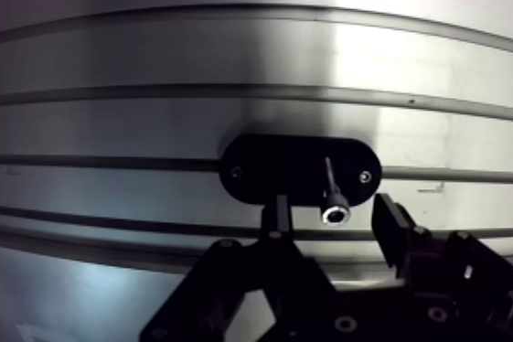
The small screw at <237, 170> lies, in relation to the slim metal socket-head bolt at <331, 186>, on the left side of it in the image.
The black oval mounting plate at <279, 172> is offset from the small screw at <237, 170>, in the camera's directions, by 1.0 inches to the right, 0.0 inches down and 0.0 inches back.
